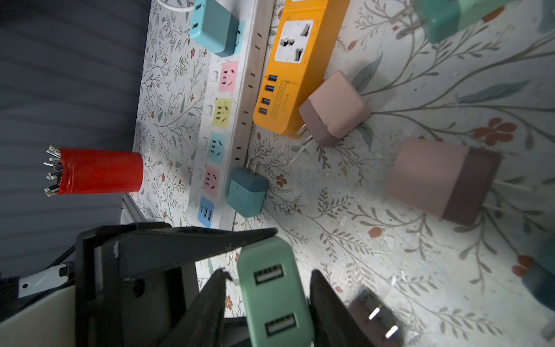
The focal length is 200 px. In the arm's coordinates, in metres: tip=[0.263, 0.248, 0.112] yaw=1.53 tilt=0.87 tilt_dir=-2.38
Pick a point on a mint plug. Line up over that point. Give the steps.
Mint plug: pixel (275, 300)
Going straight down, the gripper lands at: (269, 281)
Error right in the image ≈ 0.012 m
Error up in the image ≈ -0.001 m
Image right, in the arm's axes = (cos(yaw), sin(yaw)) = (cos(1.53), sin(1.53)) = (0.041, 0.999)
Image up, in the arm's axes = (-sin(yaw), cos(yaw)) = (-0.999, 0.041)
Move = error right × image right + error up × image up = 0.012 × (0.041, 0.999) + (-0.001) × (-0.999, 0.041) = (0.001, 0.012) m
Target = tip + move = (0.263, 0.248) + (0.001, 0.012) = (0.264, 0.260) m
Distance to move = √(0.001² + 0.012²) = 0.012 m
Lined up before the move (within 0.02 m)? 0.012 < 0.02, so yes
